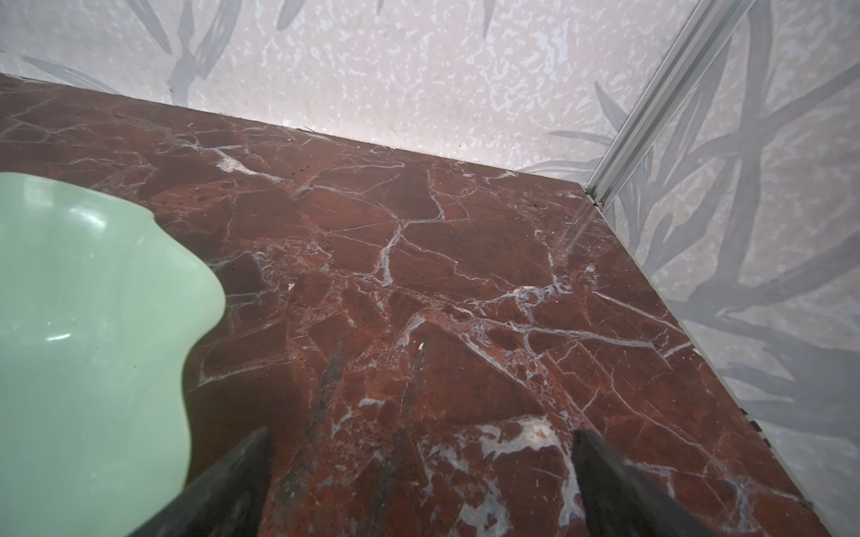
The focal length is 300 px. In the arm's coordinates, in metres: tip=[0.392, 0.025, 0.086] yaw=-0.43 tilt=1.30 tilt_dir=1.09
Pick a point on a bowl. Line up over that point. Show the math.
Bowl: pixel (112, 300)
Going straight down, the gripper lands at: (387, 506)
Offset right in the image ~ -0.143 m
Offset up in the image ~ 0.065 m
Image right, in the arm's axes = (cos(yaw), sin(yaw)) = (cos(-0.43), sin(-0.43)) = (0.909, -0.417)
Image up, in the arm's axes = (-sin(yaw), cos(yaw)) = (0.417, 0.909)
Move = offset right * image right + offset up * image up = -0.143 * (0.909, -0.417) + 0.065 * (0.417, 0.909) = (-0.103, 0.119) m
New position = tip + move = (0.392, 0.025) + (-0.103, 0.119) = (0.289, 0.144) m
Distance to move = sqrt((-0.103)**2 + 0.119**2) = 0.157 m
Lined up before the move (within 0.02 m)? 0.157 >= 0.02, so no
